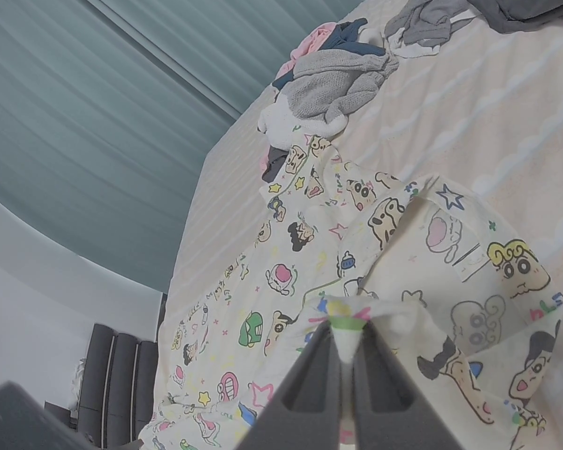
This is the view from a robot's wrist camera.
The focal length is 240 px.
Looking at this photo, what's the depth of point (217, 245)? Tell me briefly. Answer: About 56.8 centimetres from the camera.
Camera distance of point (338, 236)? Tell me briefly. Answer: Maybe 26.1 centimetres.
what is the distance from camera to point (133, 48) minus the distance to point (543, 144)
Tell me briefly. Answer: Depth difference is 89.1 centimetres.
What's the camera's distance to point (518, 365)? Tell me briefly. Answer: Looks like 8.6 centimetres.
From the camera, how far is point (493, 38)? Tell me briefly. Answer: 18.9 centimetres or so.
